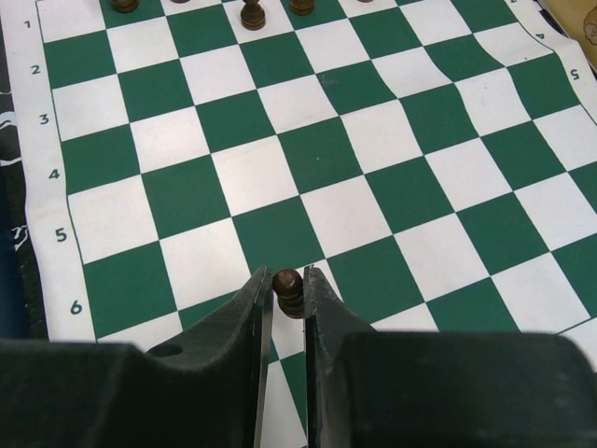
pixel column 211, row 177 distance to camera (mm): 214
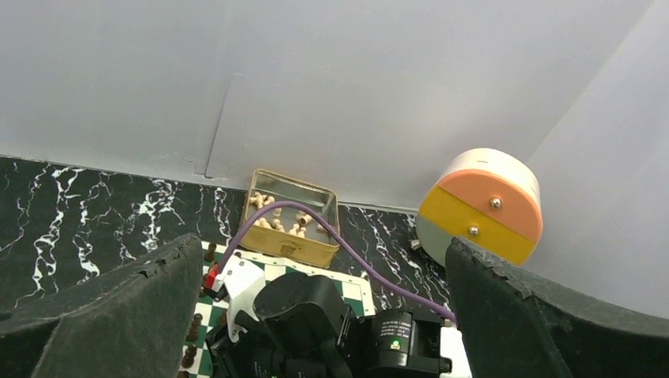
pixel column 550, row 4 distance to camera (mm): 812
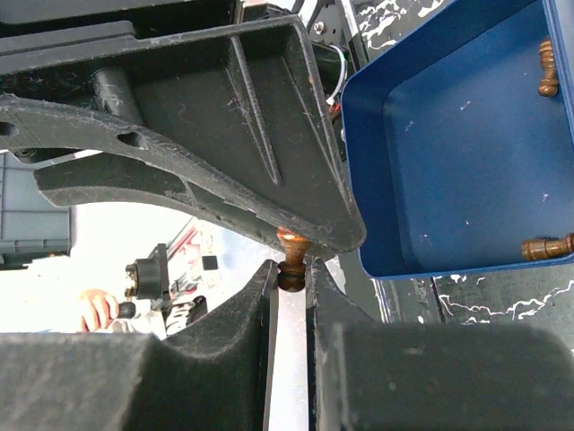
pixel column 428, row 247 distance to camera (mm): 340
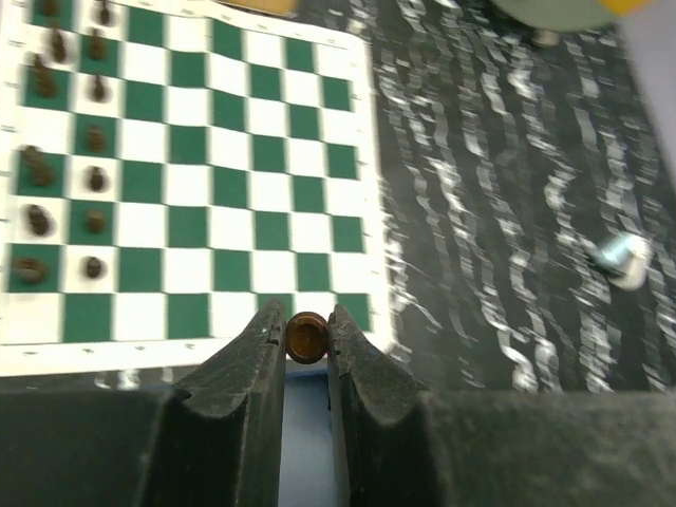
pixel column 261, row 206 distance to camera (mm): 408
